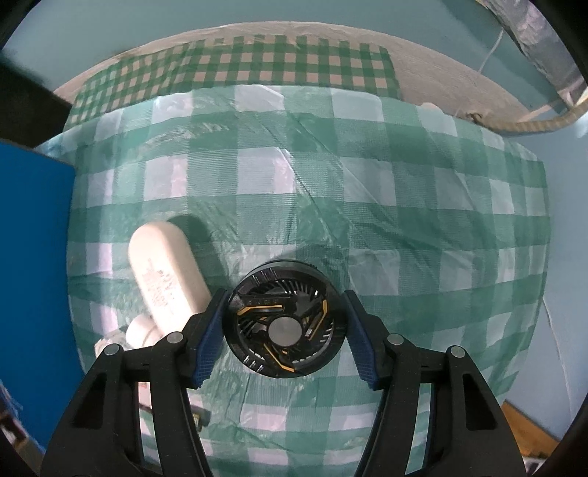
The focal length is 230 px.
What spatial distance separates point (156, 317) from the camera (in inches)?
4.22

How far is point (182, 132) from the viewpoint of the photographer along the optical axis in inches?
5.23

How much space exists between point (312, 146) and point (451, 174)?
0.341 ft

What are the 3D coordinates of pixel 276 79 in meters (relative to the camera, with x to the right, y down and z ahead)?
(-0.022, -0.400, 0.473)

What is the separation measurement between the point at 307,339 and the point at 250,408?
0.294ft

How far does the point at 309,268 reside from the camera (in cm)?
10.9

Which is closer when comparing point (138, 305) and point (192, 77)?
point (138, 305)

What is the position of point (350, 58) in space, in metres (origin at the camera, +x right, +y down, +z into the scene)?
(0.180, -0.489, 0.454)

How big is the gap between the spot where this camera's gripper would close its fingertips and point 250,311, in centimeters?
3.2

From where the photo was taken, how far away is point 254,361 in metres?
0.10

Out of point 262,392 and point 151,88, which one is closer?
point 262,392

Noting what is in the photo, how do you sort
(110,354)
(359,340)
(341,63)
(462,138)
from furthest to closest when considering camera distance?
1. (341,63)
2. (462,138)
3. (359,340)
4. (110,354)

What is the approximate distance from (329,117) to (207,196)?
0.09m

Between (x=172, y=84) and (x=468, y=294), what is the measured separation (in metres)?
0.73

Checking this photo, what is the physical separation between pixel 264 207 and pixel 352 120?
82 mm

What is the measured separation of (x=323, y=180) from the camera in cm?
13.1

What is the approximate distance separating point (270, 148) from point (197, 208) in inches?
2.31

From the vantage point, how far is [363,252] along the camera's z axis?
0.13 meters

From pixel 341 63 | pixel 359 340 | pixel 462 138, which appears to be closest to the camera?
pixel 359 340

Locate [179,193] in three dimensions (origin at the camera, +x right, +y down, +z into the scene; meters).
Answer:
(-0.068, -0.028, 0.133)

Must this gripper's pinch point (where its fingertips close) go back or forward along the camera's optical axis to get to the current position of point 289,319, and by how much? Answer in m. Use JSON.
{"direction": "back", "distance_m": 0.029}

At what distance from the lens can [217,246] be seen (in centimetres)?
13.3

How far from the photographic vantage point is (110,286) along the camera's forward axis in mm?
134

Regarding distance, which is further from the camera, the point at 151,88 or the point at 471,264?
the point at 151,88

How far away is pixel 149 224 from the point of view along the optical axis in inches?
4.39

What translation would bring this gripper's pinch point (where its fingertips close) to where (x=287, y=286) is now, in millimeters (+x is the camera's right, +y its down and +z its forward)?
(0, -14, -25)

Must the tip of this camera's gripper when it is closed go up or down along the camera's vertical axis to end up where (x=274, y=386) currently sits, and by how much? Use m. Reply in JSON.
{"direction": "down", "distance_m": 0.065}
